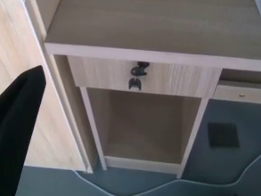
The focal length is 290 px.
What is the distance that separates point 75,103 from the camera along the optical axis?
62.2 cm

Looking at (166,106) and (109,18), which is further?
(166,106)

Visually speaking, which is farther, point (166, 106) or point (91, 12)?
point (166, 106)

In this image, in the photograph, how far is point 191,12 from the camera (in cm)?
48.7

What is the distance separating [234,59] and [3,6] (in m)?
0.34

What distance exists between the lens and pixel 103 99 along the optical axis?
0.77 m

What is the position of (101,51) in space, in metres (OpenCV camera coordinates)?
(-0.046, -0.070, 0.444)

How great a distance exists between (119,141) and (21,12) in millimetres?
584

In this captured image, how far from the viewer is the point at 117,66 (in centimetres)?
47.5

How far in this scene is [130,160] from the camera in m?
0.89

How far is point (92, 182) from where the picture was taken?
3.148 feet

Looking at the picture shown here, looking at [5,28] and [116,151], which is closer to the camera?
[5,28]

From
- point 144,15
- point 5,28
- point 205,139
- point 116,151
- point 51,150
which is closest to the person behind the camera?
point 5,28

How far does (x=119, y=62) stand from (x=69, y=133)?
29.1cm

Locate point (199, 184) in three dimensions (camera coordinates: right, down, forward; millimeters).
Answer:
(222, 279, 947)

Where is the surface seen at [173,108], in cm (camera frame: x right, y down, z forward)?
(14.1, 3.7, 97.1)

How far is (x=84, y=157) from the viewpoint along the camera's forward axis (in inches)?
32.28

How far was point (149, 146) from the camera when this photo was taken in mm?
899

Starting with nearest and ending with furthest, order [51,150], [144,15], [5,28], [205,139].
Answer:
1. [5,28]
2. [144,15]
3. [51,150]
4. [205,139]

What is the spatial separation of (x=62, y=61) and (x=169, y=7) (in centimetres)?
20.8

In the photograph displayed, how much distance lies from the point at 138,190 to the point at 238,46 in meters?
0.64

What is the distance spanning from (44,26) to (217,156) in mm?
769

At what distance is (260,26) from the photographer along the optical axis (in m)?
0.47
